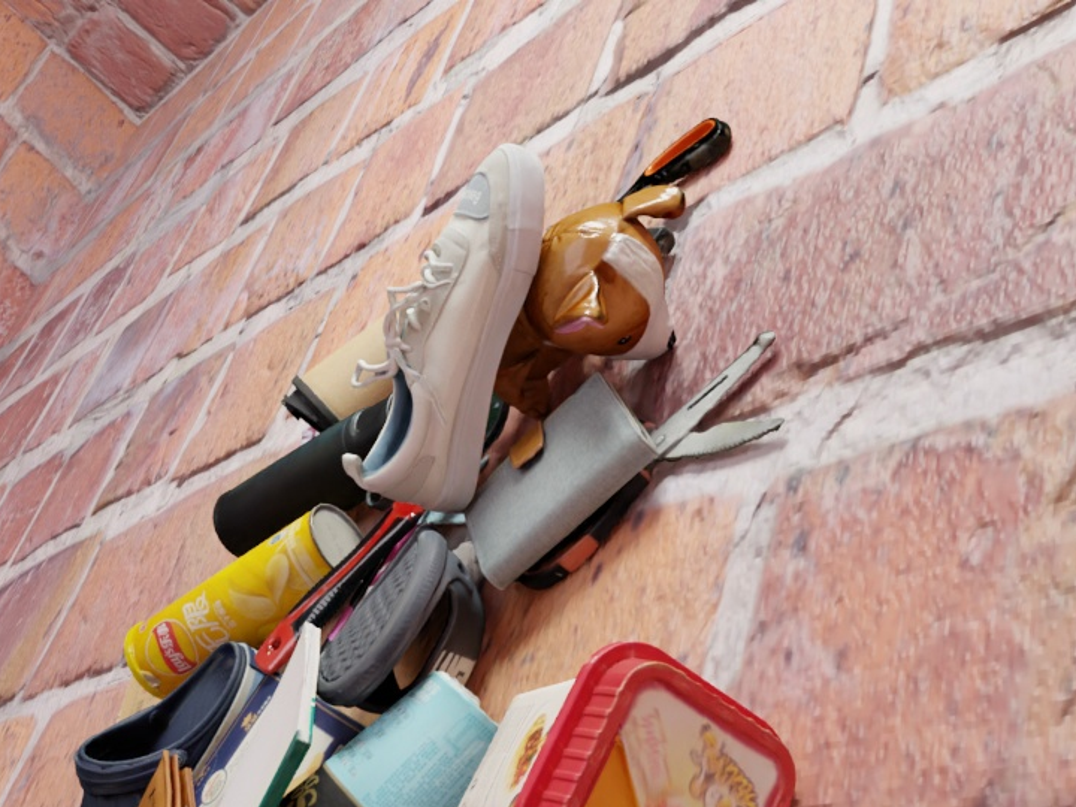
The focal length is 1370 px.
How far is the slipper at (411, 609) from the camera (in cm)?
85.8
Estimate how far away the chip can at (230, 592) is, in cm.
108.6
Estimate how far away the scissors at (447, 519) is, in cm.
103.0
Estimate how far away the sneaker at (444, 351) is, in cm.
89.0
